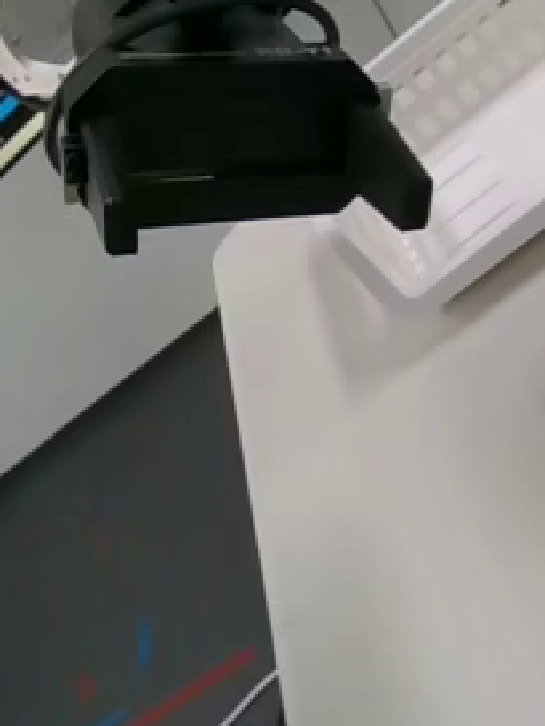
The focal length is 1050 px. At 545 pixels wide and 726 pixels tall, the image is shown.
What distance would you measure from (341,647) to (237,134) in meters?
0.382

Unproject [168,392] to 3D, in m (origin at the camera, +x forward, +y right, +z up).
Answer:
(2.775, -0.269, -0.073)

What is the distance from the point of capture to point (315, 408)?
2.825 feet

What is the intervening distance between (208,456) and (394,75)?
157.1cm

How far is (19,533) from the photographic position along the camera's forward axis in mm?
2825

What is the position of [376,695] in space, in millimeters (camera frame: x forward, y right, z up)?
(617, 61, -193)

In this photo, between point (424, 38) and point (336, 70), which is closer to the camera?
point (336, 70)

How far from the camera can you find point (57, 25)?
548 mm

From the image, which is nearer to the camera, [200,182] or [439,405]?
[200,182]

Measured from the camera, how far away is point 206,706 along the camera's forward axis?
189.1 cm

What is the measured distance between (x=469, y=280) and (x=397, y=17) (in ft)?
6.116

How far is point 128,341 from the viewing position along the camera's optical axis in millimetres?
2880

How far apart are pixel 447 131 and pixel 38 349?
2026mm

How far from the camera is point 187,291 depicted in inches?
111.17

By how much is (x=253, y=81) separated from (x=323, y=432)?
1.568ft

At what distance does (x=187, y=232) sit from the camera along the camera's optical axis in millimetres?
2733

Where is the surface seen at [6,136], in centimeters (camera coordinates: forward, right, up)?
(199.2, -50.2, 43.0)

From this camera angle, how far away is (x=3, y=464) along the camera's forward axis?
3022 millimetres

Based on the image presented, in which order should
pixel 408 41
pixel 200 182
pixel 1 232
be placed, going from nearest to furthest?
pixel 200 182
pixel 408 41
pixel 1 232

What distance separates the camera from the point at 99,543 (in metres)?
2.512

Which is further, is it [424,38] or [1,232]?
[1,232]

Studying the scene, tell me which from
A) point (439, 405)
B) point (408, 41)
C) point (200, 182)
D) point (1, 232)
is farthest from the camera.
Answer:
point (1, 232)

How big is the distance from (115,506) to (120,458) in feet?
0.579
